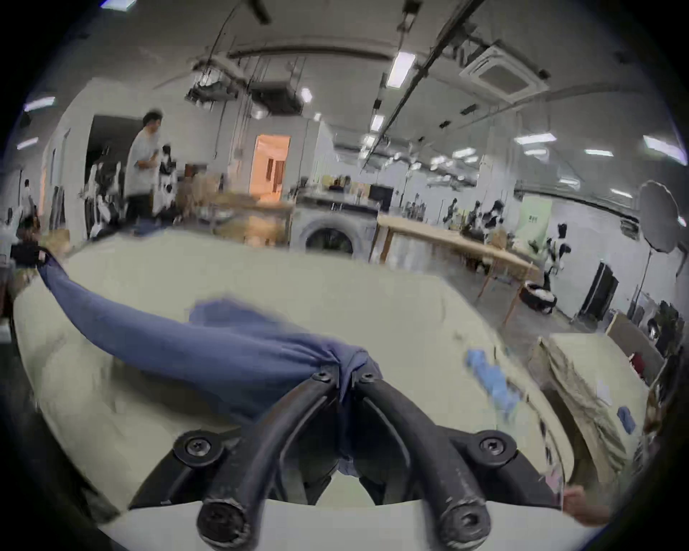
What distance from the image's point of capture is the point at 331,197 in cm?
129.5

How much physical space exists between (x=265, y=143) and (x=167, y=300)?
6.494 meters

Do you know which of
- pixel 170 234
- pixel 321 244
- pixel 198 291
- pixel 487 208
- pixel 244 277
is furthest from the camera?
pixel 487 208

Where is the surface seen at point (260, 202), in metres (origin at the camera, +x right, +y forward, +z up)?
(-0.647, 1.422, 0.560)

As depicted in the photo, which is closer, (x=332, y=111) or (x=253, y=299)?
(x=253, y=299)

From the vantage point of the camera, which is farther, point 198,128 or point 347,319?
point 198,128

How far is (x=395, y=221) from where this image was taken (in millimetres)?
1568

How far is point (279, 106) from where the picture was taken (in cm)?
406.5

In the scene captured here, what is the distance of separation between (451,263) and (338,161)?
585.1cm

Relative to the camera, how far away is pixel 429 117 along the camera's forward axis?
624.5 centimetres

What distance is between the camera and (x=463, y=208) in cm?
573.0

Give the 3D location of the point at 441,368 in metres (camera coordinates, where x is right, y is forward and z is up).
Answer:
(0.228, 0.415, -0.218)

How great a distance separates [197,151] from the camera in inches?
150.40

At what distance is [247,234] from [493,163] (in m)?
6.465

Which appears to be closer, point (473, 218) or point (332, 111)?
point (473, 218)

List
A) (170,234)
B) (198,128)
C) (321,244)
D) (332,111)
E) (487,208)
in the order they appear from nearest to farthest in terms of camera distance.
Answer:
(170,234) < (321,244) < (198,128) < (487,208) < (332,111)

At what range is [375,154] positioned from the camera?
23.178 feet

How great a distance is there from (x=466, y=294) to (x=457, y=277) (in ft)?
2.321

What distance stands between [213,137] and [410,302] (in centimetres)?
665.2

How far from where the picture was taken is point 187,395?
0.756ft

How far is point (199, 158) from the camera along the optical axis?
399.1 cm

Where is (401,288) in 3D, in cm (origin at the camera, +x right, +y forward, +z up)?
(22.5, 78.3, -5.2)

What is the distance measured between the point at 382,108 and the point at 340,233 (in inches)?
315.61
